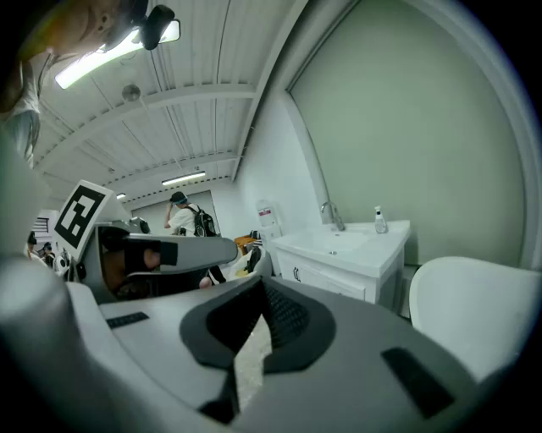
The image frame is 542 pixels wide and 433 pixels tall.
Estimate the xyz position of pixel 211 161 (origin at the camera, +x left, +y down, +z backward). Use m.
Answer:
(1.382, -1.323, -2.825)

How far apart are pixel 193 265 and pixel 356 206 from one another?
1.223 meters

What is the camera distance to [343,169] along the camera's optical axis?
101.2 cm

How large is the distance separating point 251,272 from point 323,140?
75.43 inches

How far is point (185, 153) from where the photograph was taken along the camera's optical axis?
238.9 cm

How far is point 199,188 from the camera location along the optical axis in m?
4.126

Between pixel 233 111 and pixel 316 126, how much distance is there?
1.485 meters

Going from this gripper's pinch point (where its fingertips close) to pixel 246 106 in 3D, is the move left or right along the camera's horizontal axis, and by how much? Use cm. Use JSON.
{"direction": "left", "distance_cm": 35.8}

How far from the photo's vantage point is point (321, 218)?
1.211 metres

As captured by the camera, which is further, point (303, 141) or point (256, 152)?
point (256, 152)

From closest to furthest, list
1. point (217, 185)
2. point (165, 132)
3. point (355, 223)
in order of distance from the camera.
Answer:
point (355, 223) → point (165, 132) → point (217, 185)

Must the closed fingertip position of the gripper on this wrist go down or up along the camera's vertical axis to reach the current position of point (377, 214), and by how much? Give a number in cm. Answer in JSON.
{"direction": "up", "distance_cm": 6.4}

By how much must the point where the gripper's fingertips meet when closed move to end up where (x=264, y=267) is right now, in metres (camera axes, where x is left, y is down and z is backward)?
(0.045, 0.697, -1.678)

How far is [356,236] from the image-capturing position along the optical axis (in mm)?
774

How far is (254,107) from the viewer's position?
1.558m

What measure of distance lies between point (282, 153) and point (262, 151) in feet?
2.013

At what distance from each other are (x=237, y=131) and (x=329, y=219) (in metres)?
2.420

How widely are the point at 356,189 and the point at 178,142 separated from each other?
9.559ft

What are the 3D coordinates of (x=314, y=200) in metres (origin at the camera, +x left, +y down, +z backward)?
(-0.467, -0.164, -1.239)

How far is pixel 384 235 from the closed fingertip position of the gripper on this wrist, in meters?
0.831

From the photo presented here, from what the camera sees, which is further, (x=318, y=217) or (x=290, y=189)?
(x=290, y=189)

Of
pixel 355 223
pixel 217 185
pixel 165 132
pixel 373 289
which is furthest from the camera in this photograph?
pixel 217 185

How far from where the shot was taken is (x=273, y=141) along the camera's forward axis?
5.351 ft

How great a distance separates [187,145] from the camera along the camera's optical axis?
7.127 feet

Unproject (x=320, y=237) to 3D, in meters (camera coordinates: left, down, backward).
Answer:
(-0.459, 0.185, -1.067)

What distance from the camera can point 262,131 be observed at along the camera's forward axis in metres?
1.823

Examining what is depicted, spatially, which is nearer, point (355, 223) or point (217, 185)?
point (355, 223)
